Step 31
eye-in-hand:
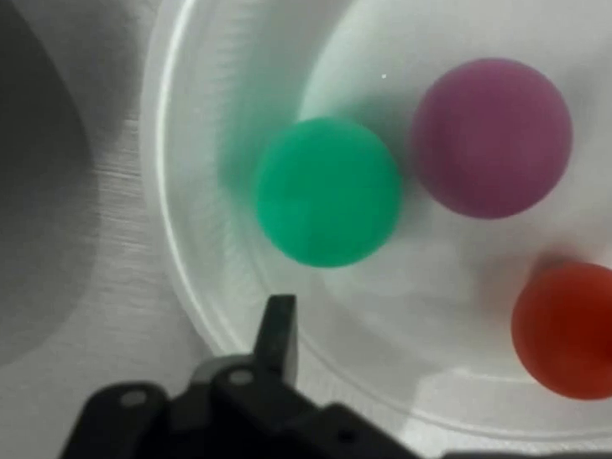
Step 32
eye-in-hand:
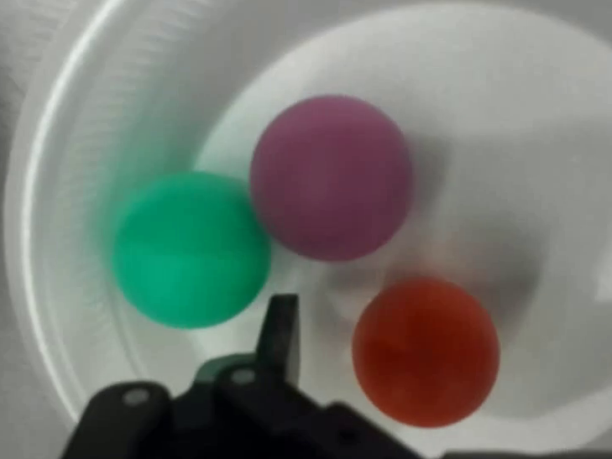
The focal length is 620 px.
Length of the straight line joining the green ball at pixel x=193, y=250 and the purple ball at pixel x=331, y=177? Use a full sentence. A string stretched from the green ball at pixel x=193, y=250 to the purple ball at pixel x=331, y=177 would measure 4.1 cm.
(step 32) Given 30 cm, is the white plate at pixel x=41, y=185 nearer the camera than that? yes
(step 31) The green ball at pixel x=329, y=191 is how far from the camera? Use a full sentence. The green ball at pixel x=329, y=191 lies at roughly 16.0 cm from the camera.
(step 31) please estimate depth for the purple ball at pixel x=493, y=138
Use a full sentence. The camera sees the purple ball at pixel x=493, y=138 at a depth of 14.0 cm.
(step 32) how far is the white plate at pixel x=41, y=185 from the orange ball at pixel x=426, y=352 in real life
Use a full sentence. The orange ball at pixel x=426, y=352 and the white plate at pixel x=41, y=185 are 11.0 cm apart.
